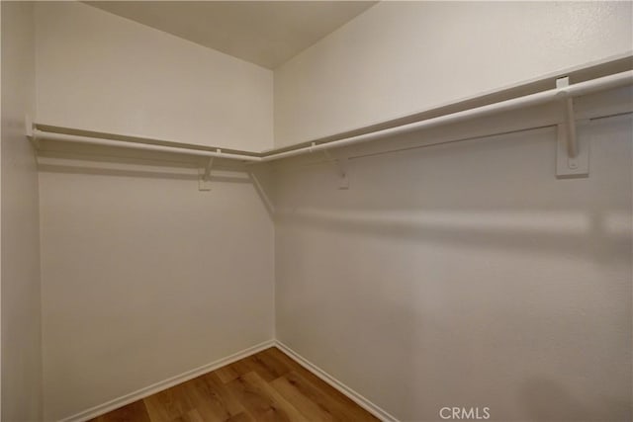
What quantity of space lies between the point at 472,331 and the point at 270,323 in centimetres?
162

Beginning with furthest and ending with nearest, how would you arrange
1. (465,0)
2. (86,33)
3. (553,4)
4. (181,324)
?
(181,324) > (86,33) > (465,0) > (553,4)

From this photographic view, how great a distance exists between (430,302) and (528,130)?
0.84 metres

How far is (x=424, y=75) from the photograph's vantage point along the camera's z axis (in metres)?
1.27

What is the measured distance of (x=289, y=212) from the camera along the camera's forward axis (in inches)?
83.8

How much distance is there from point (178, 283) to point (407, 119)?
1731 mm

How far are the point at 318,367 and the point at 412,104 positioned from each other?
1.81 metres

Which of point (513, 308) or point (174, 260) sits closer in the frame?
point (513, 308)

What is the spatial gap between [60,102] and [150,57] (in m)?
0.57

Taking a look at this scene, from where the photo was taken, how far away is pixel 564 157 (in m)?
0.91

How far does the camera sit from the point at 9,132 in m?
0.84

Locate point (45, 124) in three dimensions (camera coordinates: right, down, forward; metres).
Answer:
(-1.24, -0.40, 1.21)

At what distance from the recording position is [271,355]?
2.14 metres

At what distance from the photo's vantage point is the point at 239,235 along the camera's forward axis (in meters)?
2.08

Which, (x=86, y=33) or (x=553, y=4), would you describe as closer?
(x=553, y=4)

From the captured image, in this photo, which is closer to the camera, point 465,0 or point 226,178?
point 465,0

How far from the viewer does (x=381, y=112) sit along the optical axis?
1.45 m

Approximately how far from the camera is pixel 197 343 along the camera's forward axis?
189 centimetres

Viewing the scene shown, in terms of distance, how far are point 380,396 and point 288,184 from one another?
1.54 meters

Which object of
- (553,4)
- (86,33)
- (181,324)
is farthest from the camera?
(181,324)

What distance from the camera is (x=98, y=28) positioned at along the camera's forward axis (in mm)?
1498

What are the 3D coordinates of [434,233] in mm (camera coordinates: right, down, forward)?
(563, 108, 1259)

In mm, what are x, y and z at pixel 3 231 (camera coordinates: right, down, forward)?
(-881, 58, 744)
